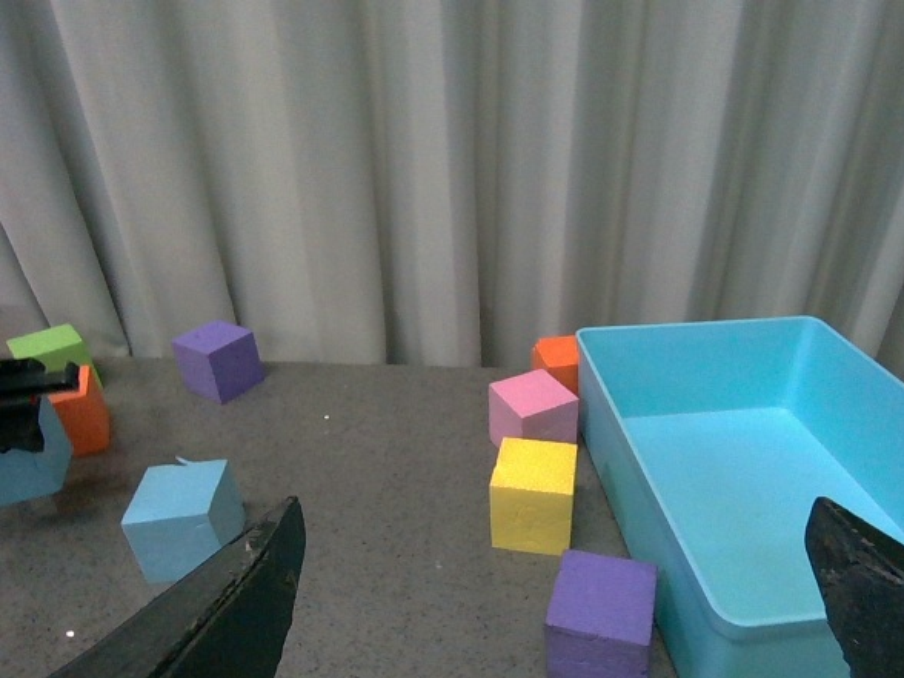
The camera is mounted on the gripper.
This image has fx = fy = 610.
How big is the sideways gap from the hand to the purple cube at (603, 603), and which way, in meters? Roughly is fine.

Estimate: 0.05 m to the right.

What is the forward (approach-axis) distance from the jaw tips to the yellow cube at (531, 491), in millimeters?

Something like 247 mm.

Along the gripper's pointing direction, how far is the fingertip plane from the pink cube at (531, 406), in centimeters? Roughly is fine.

The pink cube at (531, 406): 35 cm.

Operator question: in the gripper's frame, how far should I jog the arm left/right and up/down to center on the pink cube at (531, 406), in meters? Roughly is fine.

To center the pink cube at (531, 406) on the tool axis, the gripper moves 0.02 m to the right and 0.21 m down.

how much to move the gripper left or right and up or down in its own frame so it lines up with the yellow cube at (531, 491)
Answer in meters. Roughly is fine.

It's 0.02 m to the right and 0.21 m down in the gripper's frame.

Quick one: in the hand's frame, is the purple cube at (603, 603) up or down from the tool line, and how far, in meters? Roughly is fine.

You'd move 0.21 m down.

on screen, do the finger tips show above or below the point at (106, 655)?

The finger tips appear above the point at (106, 655) in the image.

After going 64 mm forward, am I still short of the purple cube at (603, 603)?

yes

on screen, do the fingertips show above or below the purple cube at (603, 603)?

In the image, the fingertips are above the purple cube at (603, 603).

